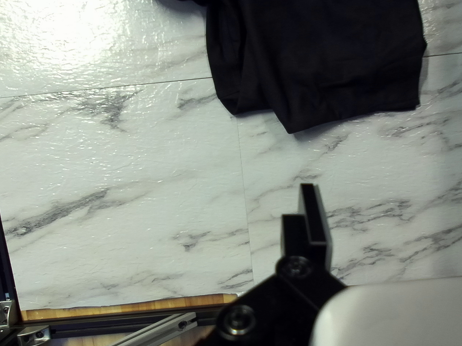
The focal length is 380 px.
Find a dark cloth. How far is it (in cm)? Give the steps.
Pixel: (314, 53)
Endpoints: (209, 63), (421, 63)
Apparent span = 421 - 209 = 212 px
True span ≈ 24.7 cm
Depth = focal length · true span / apparent span = 380 · 24.7 / 212 = 44.3 cm
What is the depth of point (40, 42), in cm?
44.6
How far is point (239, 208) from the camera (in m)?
0.48
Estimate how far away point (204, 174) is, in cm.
47.3
